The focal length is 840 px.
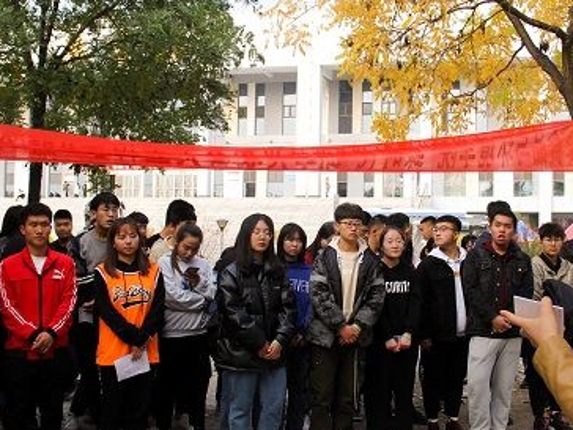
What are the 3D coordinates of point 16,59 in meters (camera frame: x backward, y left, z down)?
(-13.63, 4.34, -2.51)

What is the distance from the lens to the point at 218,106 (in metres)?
16.2

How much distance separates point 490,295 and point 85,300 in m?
3.38

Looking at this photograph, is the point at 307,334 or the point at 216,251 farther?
the point at 216,251

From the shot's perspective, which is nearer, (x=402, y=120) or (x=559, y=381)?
(x=559, y=381)

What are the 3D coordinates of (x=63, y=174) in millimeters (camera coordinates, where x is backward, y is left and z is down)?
(-56125, 14800, -2719)

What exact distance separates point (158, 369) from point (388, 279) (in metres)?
2.07

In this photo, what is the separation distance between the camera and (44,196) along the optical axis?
51955 mm

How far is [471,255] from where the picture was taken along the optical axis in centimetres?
706

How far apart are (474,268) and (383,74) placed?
434cm

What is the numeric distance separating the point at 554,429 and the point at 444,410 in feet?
3.39

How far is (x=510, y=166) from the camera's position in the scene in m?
7.97

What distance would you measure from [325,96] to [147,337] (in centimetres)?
5041

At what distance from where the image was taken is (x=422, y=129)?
41.7 m

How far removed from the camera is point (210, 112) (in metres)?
15.8

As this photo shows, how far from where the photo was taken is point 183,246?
6.90 m

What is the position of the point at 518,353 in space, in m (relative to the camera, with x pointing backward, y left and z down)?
(-7.04, -1.97, 1.18)

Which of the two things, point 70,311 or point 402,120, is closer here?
point 70,311

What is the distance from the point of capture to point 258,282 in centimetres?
641

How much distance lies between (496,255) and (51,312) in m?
3.62

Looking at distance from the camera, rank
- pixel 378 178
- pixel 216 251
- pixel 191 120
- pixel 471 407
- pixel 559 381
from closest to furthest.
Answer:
1. pixel 559 381
2. pixel 471 407
3. pixel 191 120
4. pixel 216 251
5. pixel 378 178

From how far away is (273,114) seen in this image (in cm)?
6040

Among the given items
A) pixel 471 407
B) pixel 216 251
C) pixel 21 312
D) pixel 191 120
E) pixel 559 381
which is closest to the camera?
pixel 559 381
